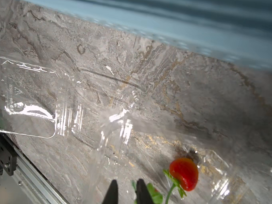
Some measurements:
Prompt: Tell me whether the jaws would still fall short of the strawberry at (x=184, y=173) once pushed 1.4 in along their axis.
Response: no

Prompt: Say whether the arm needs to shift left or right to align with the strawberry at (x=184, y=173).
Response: right

